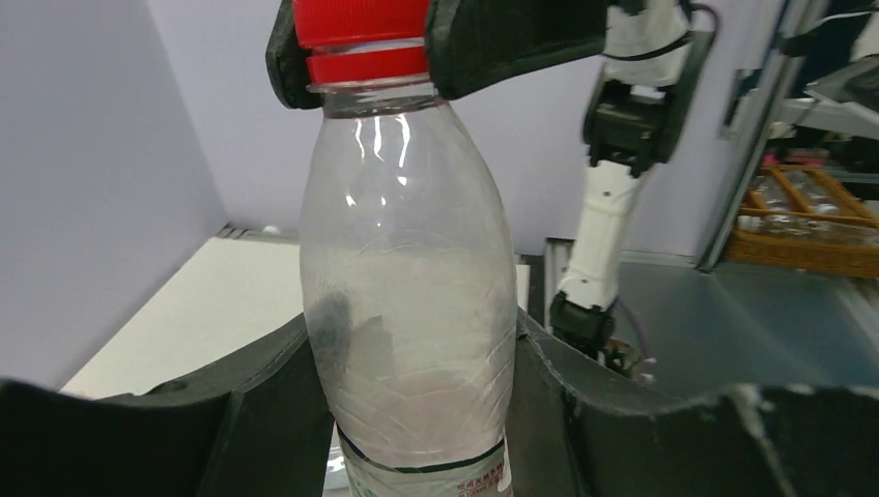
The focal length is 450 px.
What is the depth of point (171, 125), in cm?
86.8
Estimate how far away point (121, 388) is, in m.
0.683
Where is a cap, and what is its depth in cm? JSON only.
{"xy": [337, 23], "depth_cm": 8.1}
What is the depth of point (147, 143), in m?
0.812
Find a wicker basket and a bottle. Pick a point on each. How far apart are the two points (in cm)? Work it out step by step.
Wicker basket: pixel (813, 256), depth ≈ 80.8 cm
Bottle: pixel (407, 261), depth ≈ 9.1 cm
Difference in the image plane ≈ 69.3 cm
Depth difference = 80.8 − 9.1 = 71.7 cm
Straight-line distance = √(difference in the image plane² + depth difference²) = √(69.3² + 71.7²) = 99.7 cm
